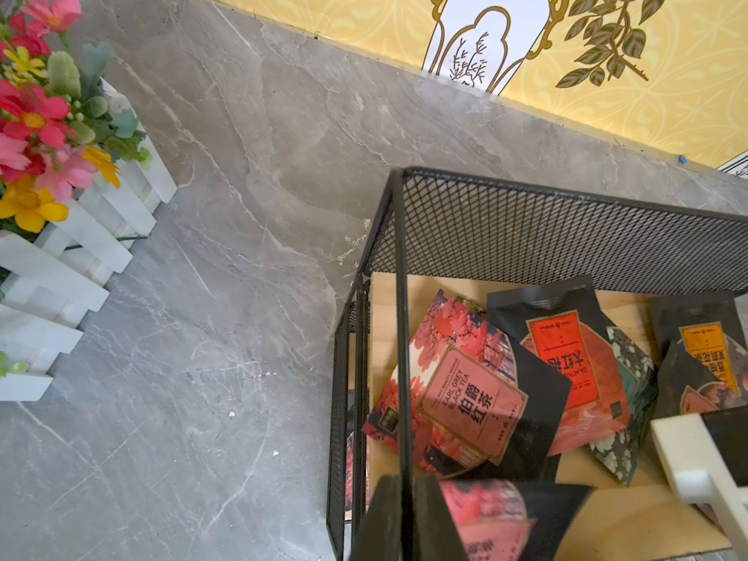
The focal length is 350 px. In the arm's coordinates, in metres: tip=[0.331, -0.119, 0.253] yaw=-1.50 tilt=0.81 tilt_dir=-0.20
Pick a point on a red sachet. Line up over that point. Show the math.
Red sachet: pixel (491, 524)
Going straight down, the gripper lands at: (402, 495)
Offset right in the picture ~ 0.061 m
Offset up in the picture ~ -0.025 m
Picture right, in the arm's axes = (cos(yaw), sin(yaw)) = (cos(-1.50), sin(-1.50)) = (0.071, -0.997)
Picture up, in the arm's axes = (-sin(yaw), cos(yaw)) = (0.997, 0.071)
Move = offset right * picture right + offset up * picture up = 0.061 * (0.071, -0.997) + (-0.025) * (0.997, 0.071) = (-0.021, -0.063) m
Target = tip + move = (0.331, -0.119) + (-0.021, -0.063) = (0.310, -0.182) m
Distance to move = sqrt((-0.021)**2 + (-0.063)**2) = 0.066 m
Lined up to begin with (within 0.02 m)? 0.066 >= 0.02, so no
